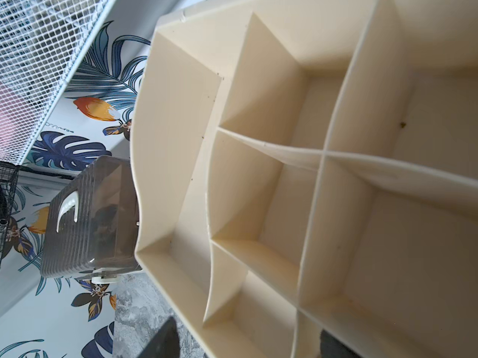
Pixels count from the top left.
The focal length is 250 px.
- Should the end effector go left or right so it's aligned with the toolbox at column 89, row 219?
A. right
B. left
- B
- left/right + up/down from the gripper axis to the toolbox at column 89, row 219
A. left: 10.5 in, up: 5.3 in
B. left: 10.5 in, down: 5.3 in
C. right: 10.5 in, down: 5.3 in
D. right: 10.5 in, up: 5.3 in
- B
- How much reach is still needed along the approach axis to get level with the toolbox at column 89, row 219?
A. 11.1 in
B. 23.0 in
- A
